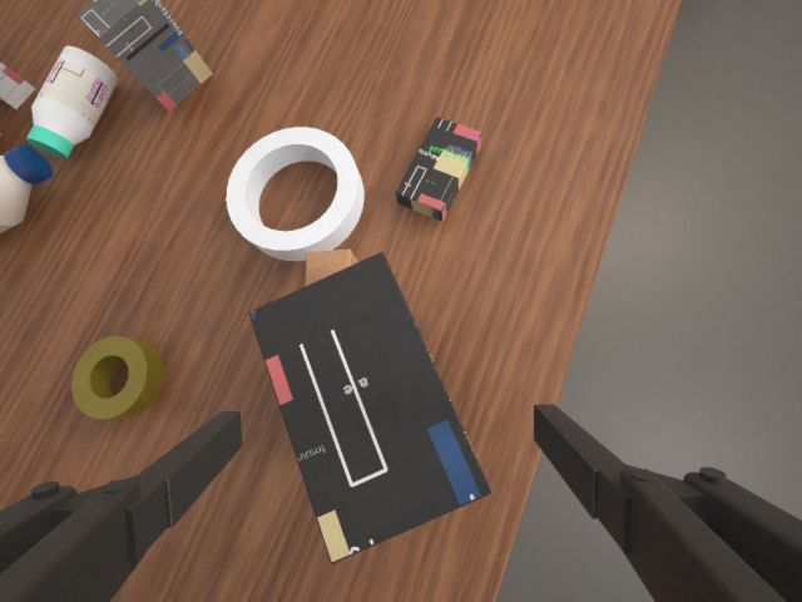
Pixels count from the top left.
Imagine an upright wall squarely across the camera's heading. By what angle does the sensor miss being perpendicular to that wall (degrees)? 16 deg
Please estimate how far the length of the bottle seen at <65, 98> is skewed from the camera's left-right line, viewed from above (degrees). 73 deg
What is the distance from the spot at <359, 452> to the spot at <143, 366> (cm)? 24 centimetres
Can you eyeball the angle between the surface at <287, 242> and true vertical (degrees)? 89 deg
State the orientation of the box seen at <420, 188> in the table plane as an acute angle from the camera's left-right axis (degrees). 63 deg
